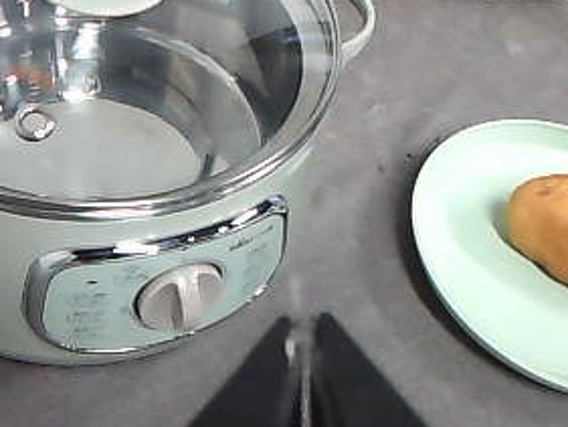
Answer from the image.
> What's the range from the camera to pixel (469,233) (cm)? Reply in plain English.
The z-distance from the camera to pixel (469,233) is 57.7 cm.
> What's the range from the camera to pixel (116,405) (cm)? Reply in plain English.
The z-distance from the camera to pixel (116,405) is 47.0 cm.
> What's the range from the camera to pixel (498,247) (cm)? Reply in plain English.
The z-distance from the camera to pixel (498,247) is 57.4 cm.
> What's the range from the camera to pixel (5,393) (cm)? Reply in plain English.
The z-distance from the camera to pixel (5,393) is 46.5 cm.
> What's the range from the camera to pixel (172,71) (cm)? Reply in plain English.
The z-distance from the camera to pixel (172,71) is 55.8 cm.
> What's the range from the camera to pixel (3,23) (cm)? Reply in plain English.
The z-distance from the camera to pixel (3,23) is 51.7 cm.
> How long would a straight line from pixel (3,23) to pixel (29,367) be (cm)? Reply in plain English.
The direct distance between pixel (3,23) and pixel (29,367) works out to 19.1 cm.
